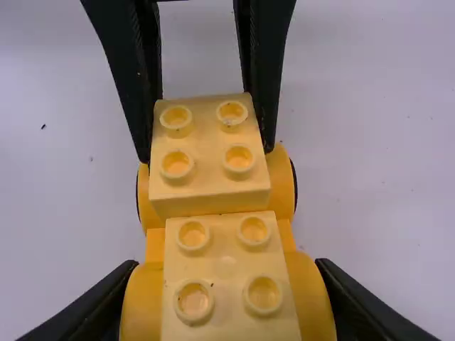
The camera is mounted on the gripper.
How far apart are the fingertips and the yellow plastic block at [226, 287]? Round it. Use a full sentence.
Right now, the yellow plastic block at [226, 287] is 1 inch from the gripper tips.

